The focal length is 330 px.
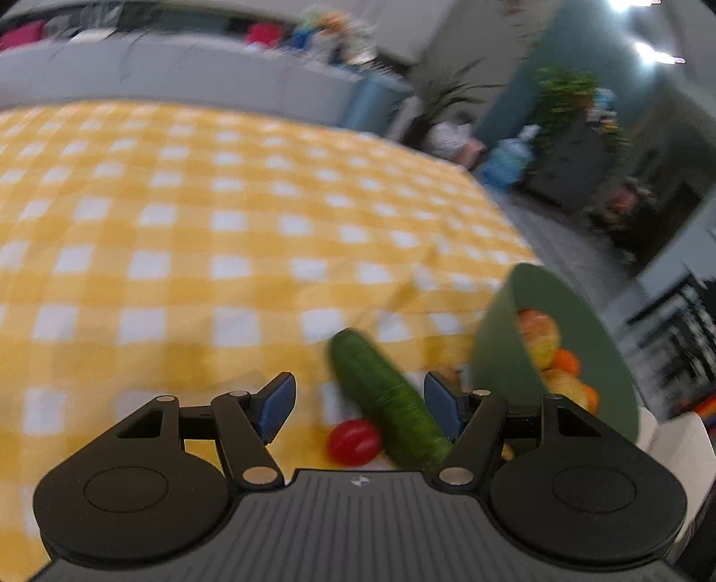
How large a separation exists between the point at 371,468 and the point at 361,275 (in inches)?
6.52

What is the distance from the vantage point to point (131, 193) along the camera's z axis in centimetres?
23.6

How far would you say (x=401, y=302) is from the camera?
295 millimetres

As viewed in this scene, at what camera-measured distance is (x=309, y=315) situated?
241mm

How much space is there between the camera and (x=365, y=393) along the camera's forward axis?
200 millimetres

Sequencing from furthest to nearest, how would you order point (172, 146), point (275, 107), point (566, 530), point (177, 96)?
point (275, 107)
point (177, 96)
point (172, 146)
point (566, 530)

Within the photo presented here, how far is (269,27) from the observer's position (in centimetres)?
116.6

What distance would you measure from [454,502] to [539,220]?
9.186 ft

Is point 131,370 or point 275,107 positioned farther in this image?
point 275,107

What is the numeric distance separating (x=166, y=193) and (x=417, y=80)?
207.4cm

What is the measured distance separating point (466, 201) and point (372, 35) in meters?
1.564

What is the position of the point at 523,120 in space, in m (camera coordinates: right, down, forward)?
(1.333, -1.464, 2.199)

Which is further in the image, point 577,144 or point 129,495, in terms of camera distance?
point 577,144

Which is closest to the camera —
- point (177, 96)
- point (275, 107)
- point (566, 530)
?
point (566, 530)

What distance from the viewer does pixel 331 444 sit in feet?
0.576

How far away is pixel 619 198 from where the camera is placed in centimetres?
363.4

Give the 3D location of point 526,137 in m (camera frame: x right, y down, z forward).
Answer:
(1.237, -1.211, 2.051)

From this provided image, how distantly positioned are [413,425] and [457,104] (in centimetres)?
241.8

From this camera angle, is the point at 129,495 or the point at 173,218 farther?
the point at 173,218

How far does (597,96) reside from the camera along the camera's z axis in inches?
74.67

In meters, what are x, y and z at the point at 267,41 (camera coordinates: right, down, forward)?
(-0.446, -1.250, 1.216)

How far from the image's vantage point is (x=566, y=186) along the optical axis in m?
2.592

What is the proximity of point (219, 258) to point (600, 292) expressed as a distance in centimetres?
269.8
